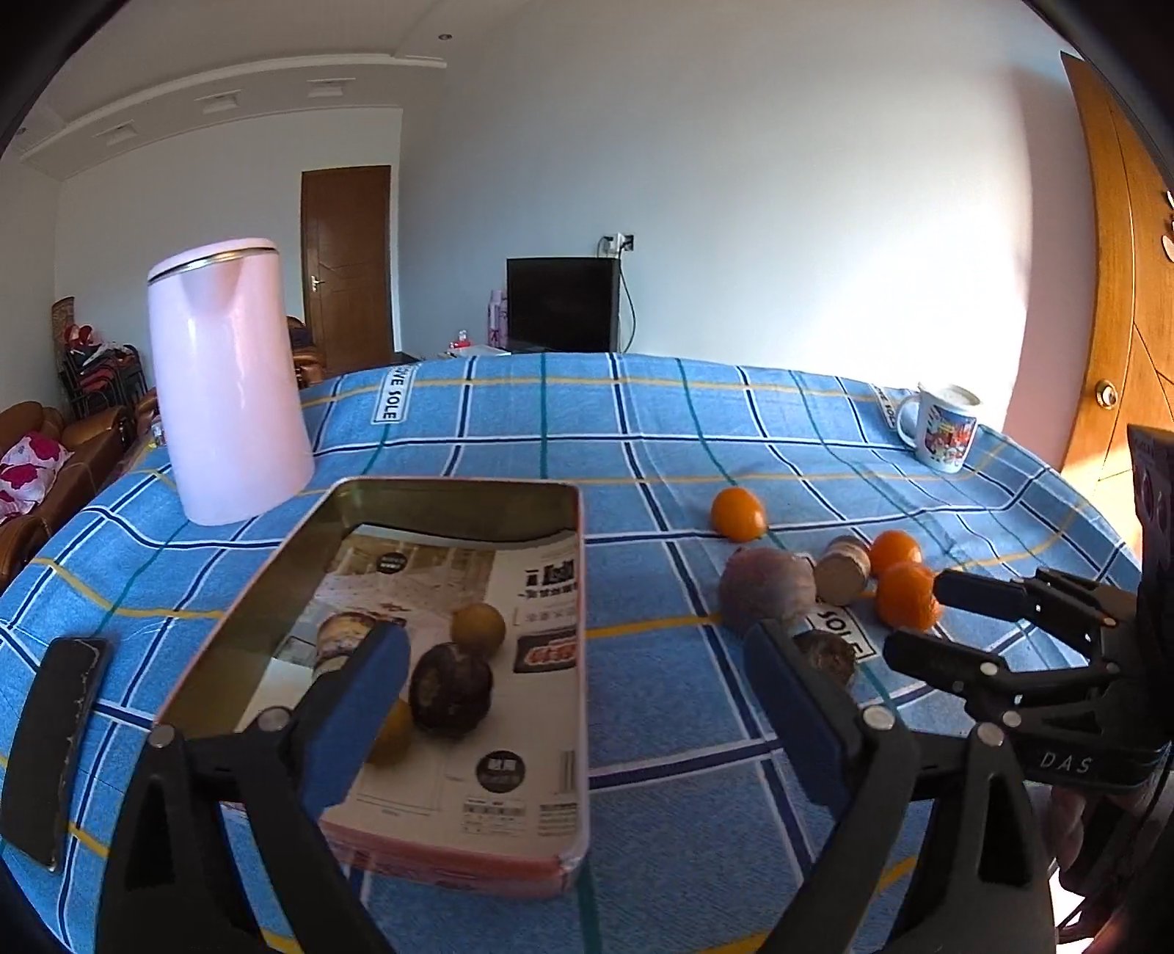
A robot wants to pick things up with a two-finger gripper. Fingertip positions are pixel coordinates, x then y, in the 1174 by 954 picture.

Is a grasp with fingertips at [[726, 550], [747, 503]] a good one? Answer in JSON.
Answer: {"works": true}

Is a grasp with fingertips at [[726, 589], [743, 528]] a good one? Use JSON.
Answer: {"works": false, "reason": "finger_hits_object"}

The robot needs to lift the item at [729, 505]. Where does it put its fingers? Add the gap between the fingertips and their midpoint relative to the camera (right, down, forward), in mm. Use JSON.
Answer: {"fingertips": [[709, 507], [773, 537]], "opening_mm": 52, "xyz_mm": [114, 13, 292]}

